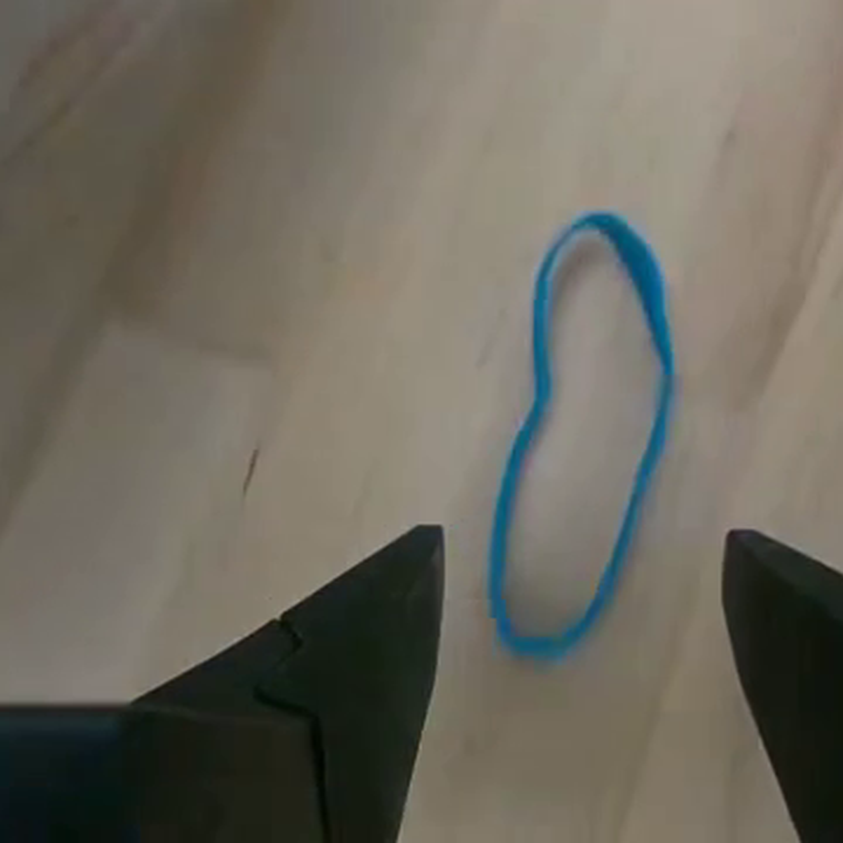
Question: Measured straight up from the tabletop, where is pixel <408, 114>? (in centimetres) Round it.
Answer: 0

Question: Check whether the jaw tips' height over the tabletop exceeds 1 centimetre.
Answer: yes

